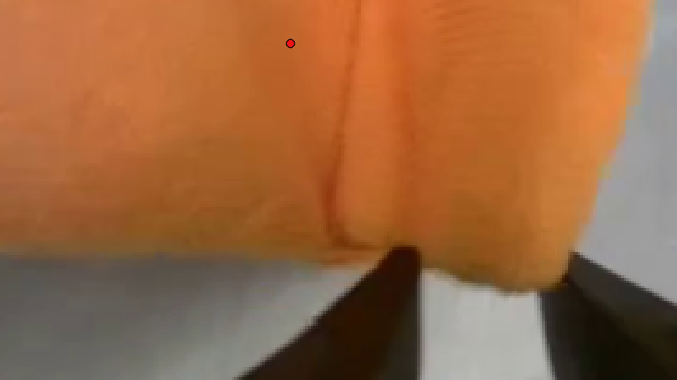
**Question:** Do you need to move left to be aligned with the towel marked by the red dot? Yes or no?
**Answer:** yes

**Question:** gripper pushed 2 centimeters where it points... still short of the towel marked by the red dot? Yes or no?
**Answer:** no

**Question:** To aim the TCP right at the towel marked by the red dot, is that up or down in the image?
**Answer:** up

